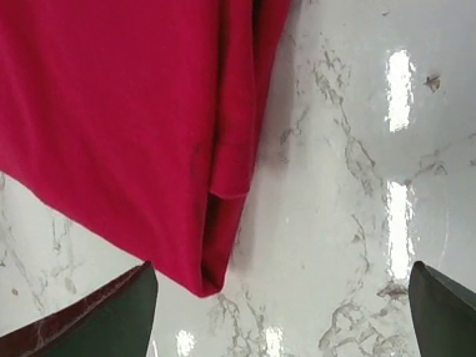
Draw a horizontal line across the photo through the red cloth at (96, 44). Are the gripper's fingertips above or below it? below
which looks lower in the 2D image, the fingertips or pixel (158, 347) pixel (158, 347)
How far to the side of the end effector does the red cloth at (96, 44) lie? left: 8.2 cm
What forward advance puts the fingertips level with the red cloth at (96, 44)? 11.5 cm
